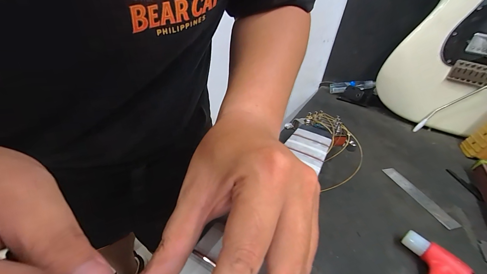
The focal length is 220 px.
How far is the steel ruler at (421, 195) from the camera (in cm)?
34.5
